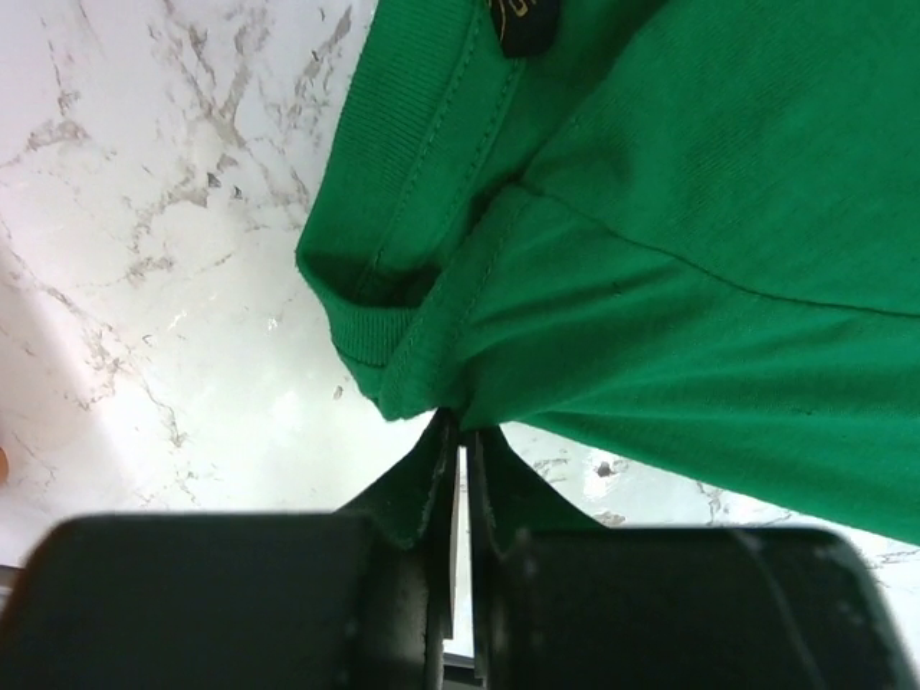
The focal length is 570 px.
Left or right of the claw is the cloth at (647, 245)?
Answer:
Right.
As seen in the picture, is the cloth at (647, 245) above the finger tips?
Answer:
Yes.
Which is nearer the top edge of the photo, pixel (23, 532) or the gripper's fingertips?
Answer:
The gripper's fingertips.
